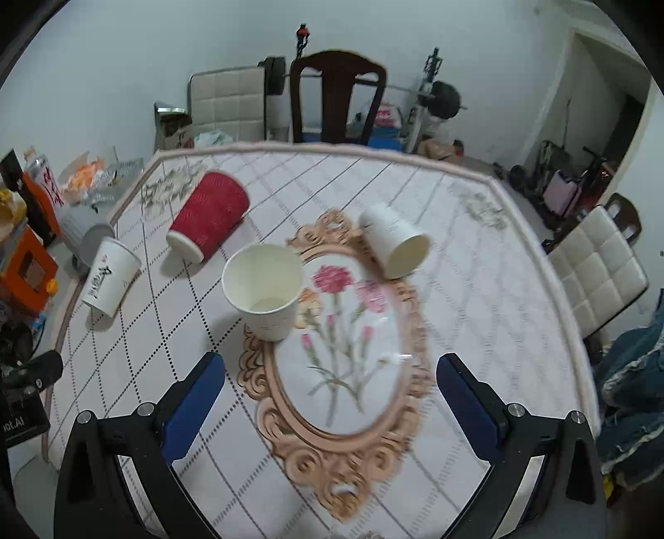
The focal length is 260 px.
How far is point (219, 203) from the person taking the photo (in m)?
0.30

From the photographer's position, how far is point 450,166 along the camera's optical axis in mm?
560

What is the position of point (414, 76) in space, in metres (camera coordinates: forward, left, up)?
(1.570, -0.724, 1.749)

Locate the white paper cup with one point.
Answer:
[265, 290]

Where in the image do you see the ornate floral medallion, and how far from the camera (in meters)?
(344, 353), 0.271 meters

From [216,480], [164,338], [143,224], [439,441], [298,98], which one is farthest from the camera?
[298,98]

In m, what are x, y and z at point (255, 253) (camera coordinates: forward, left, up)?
(0.232, 0.070, 0.026)

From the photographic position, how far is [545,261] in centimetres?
41.2

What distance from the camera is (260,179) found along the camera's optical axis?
0.44 metres

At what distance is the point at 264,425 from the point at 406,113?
8.105 ft

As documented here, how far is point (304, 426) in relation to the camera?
8.72 inches

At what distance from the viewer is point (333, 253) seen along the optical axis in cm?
35.0

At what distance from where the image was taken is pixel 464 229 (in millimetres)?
421

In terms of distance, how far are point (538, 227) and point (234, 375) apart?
2774 millimetres

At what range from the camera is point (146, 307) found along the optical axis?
0.27m

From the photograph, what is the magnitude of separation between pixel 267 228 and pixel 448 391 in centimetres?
33.0

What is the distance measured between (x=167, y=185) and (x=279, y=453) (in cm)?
49.9

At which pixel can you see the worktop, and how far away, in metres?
[477, 290], 0.342 metres

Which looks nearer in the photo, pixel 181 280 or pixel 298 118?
pixel 181 280

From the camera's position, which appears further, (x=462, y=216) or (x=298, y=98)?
(x=298, y=98)
